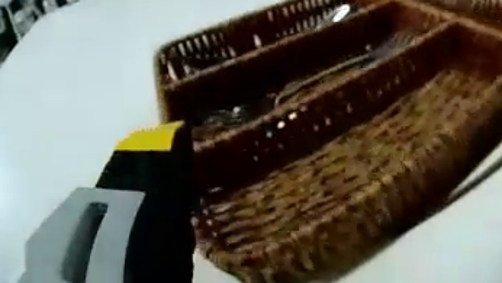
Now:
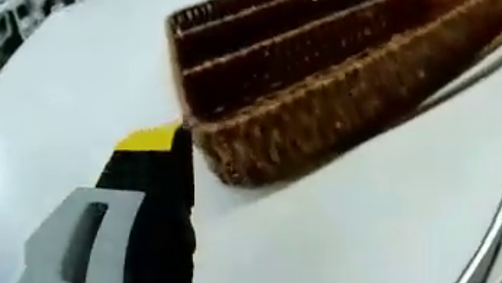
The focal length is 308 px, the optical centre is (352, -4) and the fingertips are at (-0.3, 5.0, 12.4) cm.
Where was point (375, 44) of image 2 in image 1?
[406, 98]
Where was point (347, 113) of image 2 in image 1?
[390, 206]
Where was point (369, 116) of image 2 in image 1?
[412, 203]
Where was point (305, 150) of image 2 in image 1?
[341, 250]
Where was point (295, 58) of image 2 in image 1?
[314, 122]
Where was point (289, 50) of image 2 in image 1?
[307, 114]
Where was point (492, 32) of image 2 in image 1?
out of view
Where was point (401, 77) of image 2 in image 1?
[451, 159]
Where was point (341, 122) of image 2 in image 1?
[382, 215]
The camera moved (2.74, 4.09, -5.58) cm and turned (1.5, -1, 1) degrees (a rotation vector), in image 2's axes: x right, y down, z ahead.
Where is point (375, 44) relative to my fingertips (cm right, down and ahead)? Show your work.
In image 1: (406, 98)
Lens distortion: small
With the camera's turn undone = (406, 98) rotated by (-1.5, 1, -1) degrees = (414, 106)
Disparity in y = 106 - 44 = 62 px
Pixels from centre = 106 - (-4) = 110 px
Depth = (focal length * move down - pixels from centre * move ahead) / disparity = (308 * 4.09 - 110 * (-5.58)) / 62 = (1259.72 - (-613.8)) / 62 = 1873.52 / 62 = 30.2 cm
Right of the camera = (x - centre x) * depth / focal length = (375 - 352) * 30.2 / 308 = 2.3 cm
Down from the camera = (y - centre y) * depth / focal length = (44 - (-4)) * 30.2 / 308 = 4.7 cm
Offset = (right, down, depth) - fingertips = (2.3, 4.7, 30.2) - (-0.3, 5.0, 12.4) = (2.6, -0.3, 17.8) cm
Between the fingers? no
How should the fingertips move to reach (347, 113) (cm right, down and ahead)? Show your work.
In image 1: (390, 206)
Lens distortion: too large to triangulate
Estimated depth: about 18.6 cm
Right of the camera: about -0.4 cm
Down from the camera: about 7.5 cm
Offset = (right, down, depth) - fingertips = (-0.4, 7.5, 18.6) - (-0.3, 5.0, 12.4) = (-0.1, 2.5, 6.2) cm
Between the fingers? no
